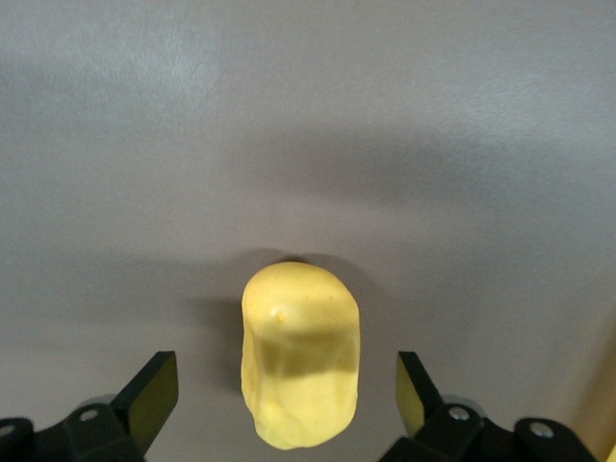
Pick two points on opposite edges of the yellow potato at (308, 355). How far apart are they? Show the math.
True span ≈ 4.7 cm
Edge pixels: (243, 355), (358, 355)
Span in pixels = 358 - 243 = 115 px
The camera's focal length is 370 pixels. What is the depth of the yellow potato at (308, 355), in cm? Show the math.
Distance = focal length · true span / span in pixels = 370 · 4.7 / 115 = 15.1 cm
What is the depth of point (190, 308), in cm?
18.1
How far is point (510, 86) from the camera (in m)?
0.15
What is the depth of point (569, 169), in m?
0.17
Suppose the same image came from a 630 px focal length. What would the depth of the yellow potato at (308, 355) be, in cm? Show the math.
Distance = focal length · true span / span in pixels = 630 · 4.7 / 115 = 25.7 cm
